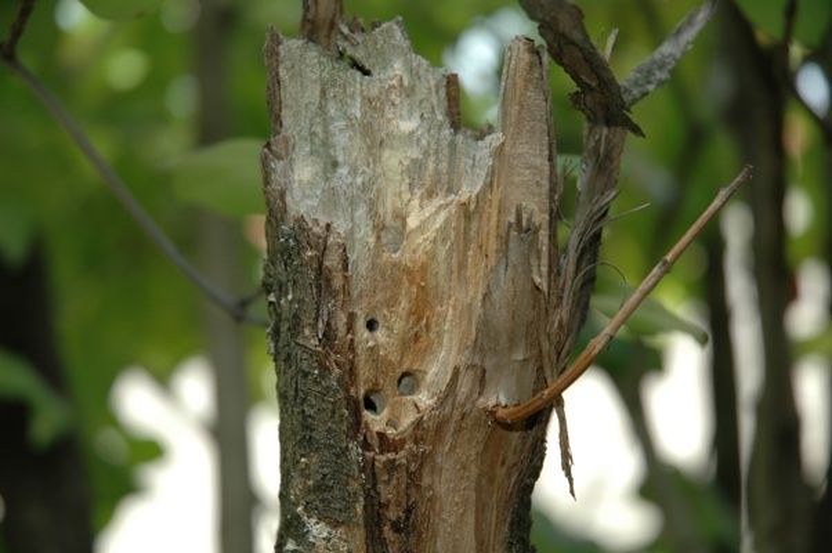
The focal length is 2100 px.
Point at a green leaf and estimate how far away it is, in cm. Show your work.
Position in the image: (647, 315)
Edges: (592, 299), (706, 336)
Size in the image = √((706 - 592)² + (336 - 299)²) = 120 px
True size ≈ 4.5 cm
Distance = focal length · true size / size in the image = 2100 · 4.5 / 120 = 78.8 cm
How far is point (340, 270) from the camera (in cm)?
64.6
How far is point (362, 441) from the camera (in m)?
0.648
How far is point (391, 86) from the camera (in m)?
0.661
